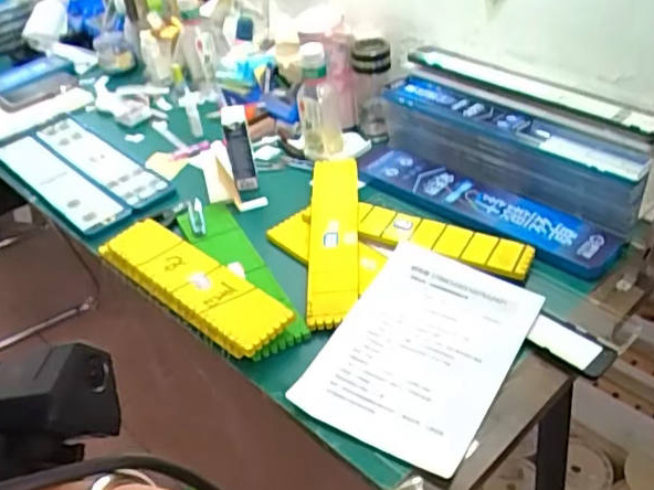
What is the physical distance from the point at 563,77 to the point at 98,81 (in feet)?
3.30

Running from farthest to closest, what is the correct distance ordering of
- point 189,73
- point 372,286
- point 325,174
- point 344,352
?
1. point 189,73
2. point 325,174
3. point 372,286
4. point 344,352

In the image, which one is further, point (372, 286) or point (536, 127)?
point (536, 127)

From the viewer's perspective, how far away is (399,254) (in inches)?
38.04

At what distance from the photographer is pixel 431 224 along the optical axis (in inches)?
39.86

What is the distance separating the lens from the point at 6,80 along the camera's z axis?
1.56 meters

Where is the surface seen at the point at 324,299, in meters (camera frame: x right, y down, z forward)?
(-0.004, 0.075, 0.905)

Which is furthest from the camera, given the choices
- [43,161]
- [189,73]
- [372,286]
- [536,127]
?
[189,73]

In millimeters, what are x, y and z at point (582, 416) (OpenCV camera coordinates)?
(547, 367, 1412)

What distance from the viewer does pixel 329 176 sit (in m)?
1.13

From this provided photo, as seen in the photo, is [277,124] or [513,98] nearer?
[513,98]

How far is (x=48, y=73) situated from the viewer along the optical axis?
1.52 metres

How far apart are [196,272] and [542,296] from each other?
1.574 ft

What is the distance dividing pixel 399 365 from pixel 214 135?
675 mm

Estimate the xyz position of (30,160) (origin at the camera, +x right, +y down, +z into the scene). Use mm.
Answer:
(-576, -164, 1296)

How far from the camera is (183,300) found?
0.89m

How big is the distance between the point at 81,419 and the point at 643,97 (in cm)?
93.2

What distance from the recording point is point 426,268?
3.041 ft

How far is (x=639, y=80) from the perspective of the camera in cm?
93.4

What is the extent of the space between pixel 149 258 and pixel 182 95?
48.9 centimetres

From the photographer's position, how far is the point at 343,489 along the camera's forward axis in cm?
151.1

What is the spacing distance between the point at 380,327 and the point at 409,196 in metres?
0.29

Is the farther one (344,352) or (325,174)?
(325,174)
